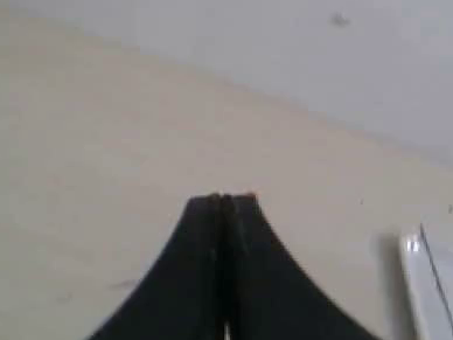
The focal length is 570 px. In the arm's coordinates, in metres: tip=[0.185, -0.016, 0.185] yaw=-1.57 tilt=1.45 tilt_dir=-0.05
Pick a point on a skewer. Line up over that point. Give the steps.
Skewer: at (447, 310)
Where the gripper would land: below the picture
Offset right in the picture ~ 0.293 m
Offset up in the picture ~ 0.245 m
Picture right, in the arm's axes = (cos(yaw), sin(yaw)) = (cos(-1.57), sin(-1.57)) = (0.001, -1.000)
Picture up, in the arm's axes = (-sin(yaw), cos(yaw)) = (1.000, 0.001)
Move = offset right * picture right + offset up * picture up = 0.293 * (0.001, -1.000) + 0.245 * (1.000, 0.001) = (0.245, -0.293) m
New position = tip + move = (0.185, -0.016) + (0.245, -0.293) = (0.430, -0.309) m
Distance to move = sqrt(0.245**2 + (-0.293)**2) = 0.382 m
Lined up already (within 0.02 m)? 0.382 >= 0.02, so no
